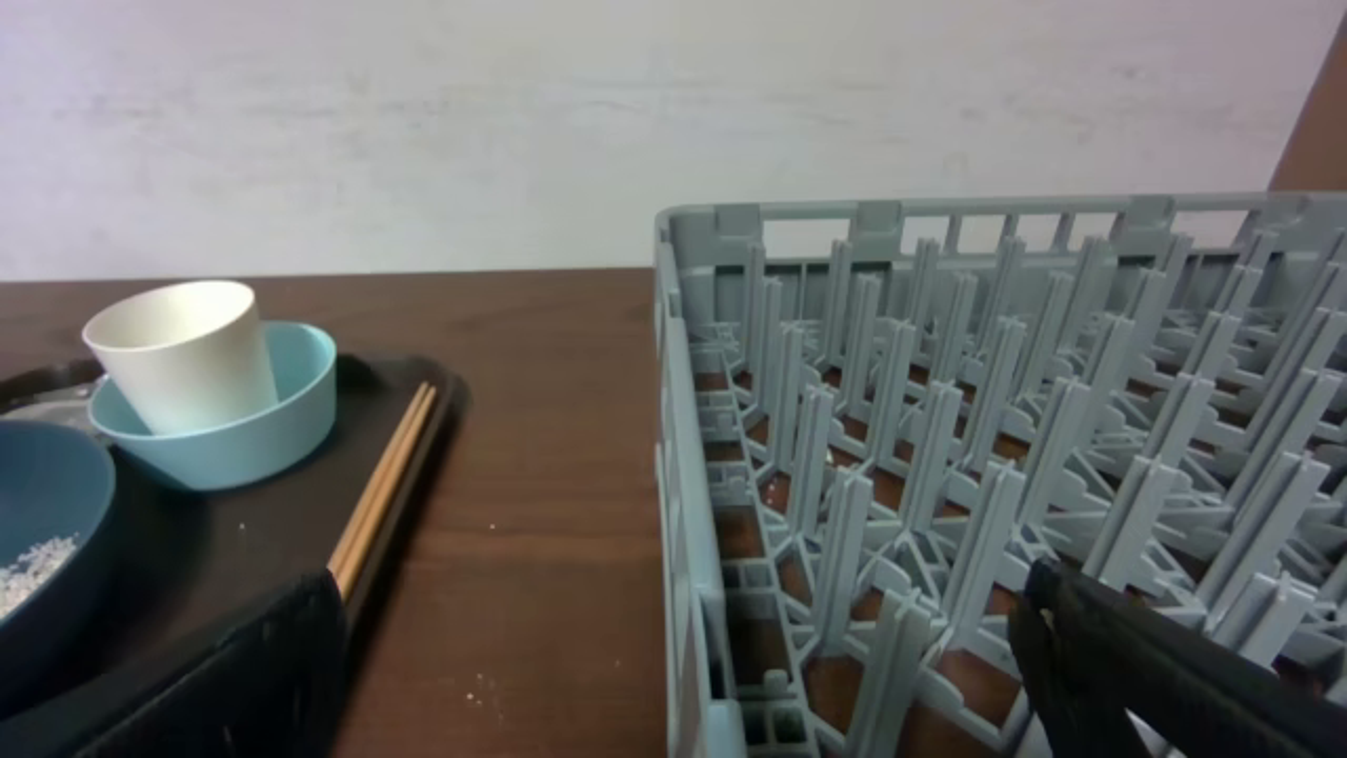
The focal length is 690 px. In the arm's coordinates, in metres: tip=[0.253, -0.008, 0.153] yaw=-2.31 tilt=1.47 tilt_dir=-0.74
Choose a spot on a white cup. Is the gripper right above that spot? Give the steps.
White cup: at (207, 375)
Going straight down, the gripper lands: below the image
Error right in the image: about -0.230 m
Error up in the image: about 0.222 m
Image right, in the arm's axes = (cos(yaw), sin(yaw)) = (cos(-2.31), sin(-2.31)) = (-0.674, -0.739)
Image up, in the arm's axes = (-sin(yaw), cos(yaw)) = (0.739, -0.674)
Move = error right * image right + error up * image up = -0.230 * (-0.674, -0.739) + 0.222 * (0.739, -0.674) = (0.319, 0.020) m
Target = tip + move = (0.253, -0.008) + (0.319, 0.020) = (0.572, 0.012) m
Length of the move = sqrt(0.319^2 + 0.020^2) = 0.320 m
Lined up (within 0.02 m)? 0.320 >= 0.02, so no
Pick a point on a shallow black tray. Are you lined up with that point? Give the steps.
Shallow black tray: at (213, 546)
Going straight down, the gripper lands: below the image
Error right in the image: about -0.223 m
Error up in the image: about 0.174 m
Image right, in the arm's axes = (cos(yaw), sin(yaw)) = (cos(-2.31), sin(-2.31)) = (-0.674, -0.739)
Image up, in the arm's axes = (-sin(yaw), cos(yaw)) = (0.739, -0.674)
Move = error right * image right + error up * image up = -0.223 * (-0.674, -0.739) + 0.174 * (0.739, -0.674) = (0.279, 0.048) m
Target = tip + move = (0.253, -0.008) + (0.279, 0.048) = (0.532, 0.040) m
Length of the move = sqrt(0.279^2 + 0.048^2) = 0.283 m
Lined up (within 0.02 m)? 0.283 >= 0.02, so no
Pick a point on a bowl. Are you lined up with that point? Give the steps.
Bowl: at (226, 455)
Going straight down, the gripper lands: below the image
Error right in the image: about -0.229 m
Error up in the image: about 0.212 m
Image right, in the arm's axes = (cos(yaw), sin(yaw)) = (cos(-2.31), sin(-2.31)) = (-0.674, -0.739)
Image up, in the arm's axes = (-sin(yaw), cos(yaw)) = (0.739, -0.674)
Move = error right * image right + error up * image up = -0.229 * (-0.674, -0.739) + 0.212 * (0.739, -0.674) = (0.311, 0.026) m
Target = tip + move = (0.253, -0.008) + (0.311, 0.026) = (0.564, 0.018) m
Length of the move = sqrt(0.311^2 + 0.026^2) = 0.312 m
Lined up (within 0.02 m)? 0.312 >= 0.02, so no
